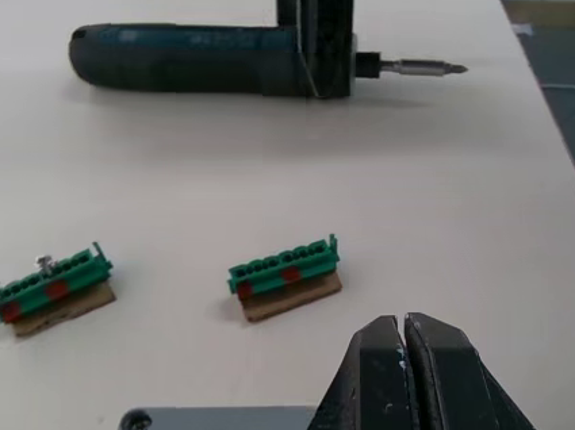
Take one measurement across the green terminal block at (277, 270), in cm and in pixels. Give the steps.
Physical size ~ 4.4 cm
Edge pixels: (230, 286), (337, 251)
Size in pixels = sqrt((337 - 230)**2 + (286 - 251)**2) = 113 px
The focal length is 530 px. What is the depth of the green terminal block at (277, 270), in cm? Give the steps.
Depth = focal length * physical size / size in pixels = 530 * 4.4 / 113 = 20.6 cm
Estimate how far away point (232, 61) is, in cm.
28.6
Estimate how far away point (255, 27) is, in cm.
28.6
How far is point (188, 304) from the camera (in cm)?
21.8
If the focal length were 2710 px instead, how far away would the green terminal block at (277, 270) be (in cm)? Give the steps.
Depth = focal length * physical size / size in pixels = 2710 * 4.4 / 113 = 105.5 cm
